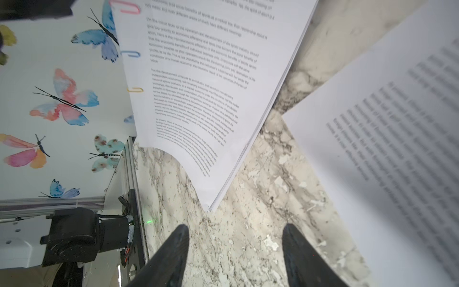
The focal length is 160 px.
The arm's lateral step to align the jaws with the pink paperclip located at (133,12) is 0.12m left.
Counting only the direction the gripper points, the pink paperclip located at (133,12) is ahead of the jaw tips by 0.17m.
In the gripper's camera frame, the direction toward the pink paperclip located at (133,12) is up.
